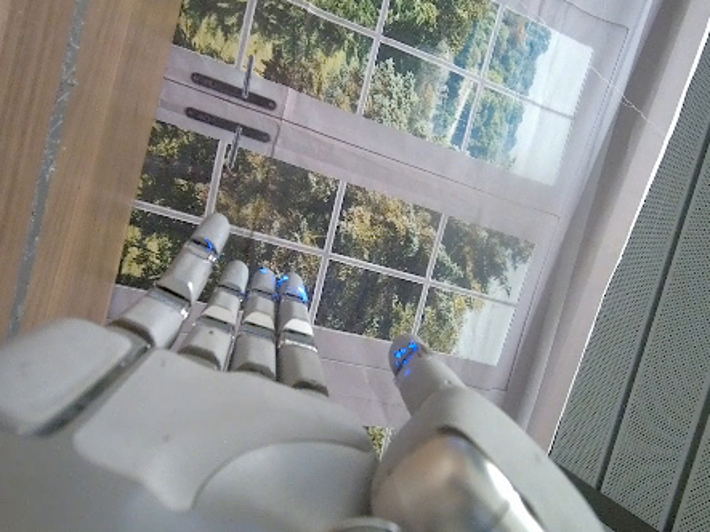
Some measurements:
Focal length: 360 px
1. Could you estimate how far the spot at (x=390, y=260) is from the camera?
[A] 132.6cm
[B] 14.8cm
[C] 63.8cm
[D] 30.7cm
[C] 63.8cm
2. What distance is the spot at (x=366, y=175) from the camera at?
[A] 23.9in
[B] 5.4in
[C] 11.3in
[A] 23.9in
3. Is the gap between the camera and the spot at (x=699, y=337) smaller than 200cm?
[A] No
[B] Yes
[B] Yes
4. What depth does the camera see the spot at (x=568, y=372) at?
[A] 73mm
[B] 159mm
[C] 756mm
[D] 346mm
[C] 756mm
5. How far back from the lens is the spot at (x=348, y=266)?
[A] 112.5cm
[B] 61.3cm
[B] 61.3cm
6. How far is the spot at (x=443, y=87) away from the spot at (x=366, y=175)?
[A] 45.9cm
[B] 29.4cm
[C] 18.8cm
[C] 18.8cm
